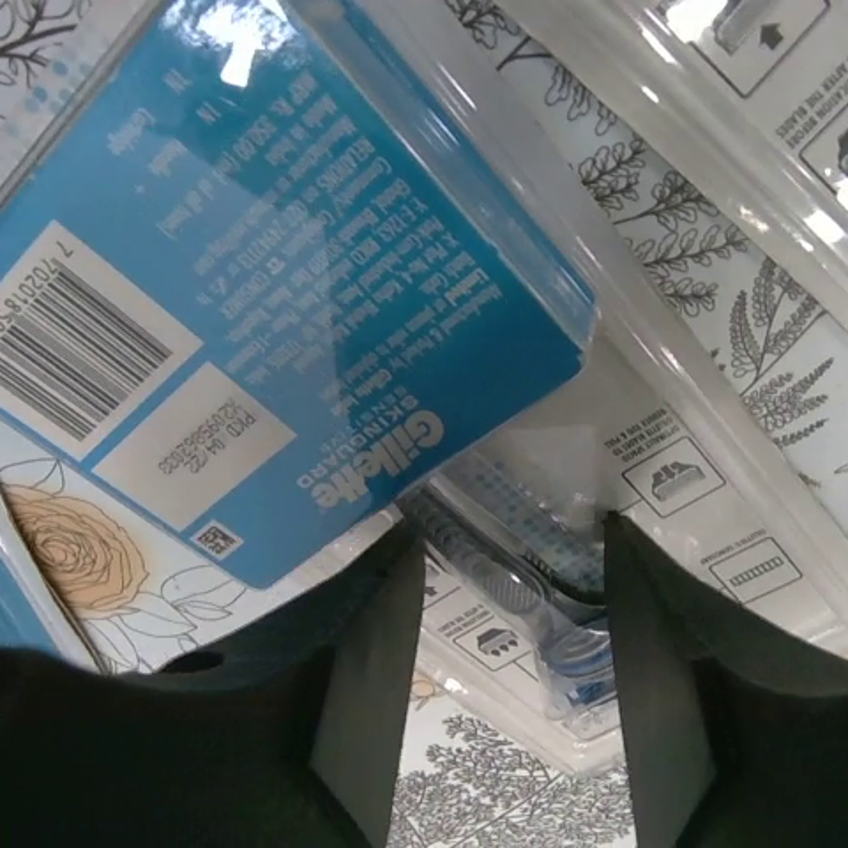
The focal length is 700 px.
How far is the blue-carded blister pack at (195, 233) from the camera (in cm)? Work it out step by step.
Physical size ≈ 8.1 cm
Endpoints: (58, 60), (398, 491)
Size in the image = √((398 − 58)² + (491 − 60)²) = 549 px
Depth = focal length × physical size / size in the image = 700 × 8.1 / 549 = 10.3 cm
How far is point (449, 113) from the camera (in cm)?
10.4
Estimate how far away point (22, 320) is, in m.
0.10
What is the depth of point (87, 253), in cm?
9.4
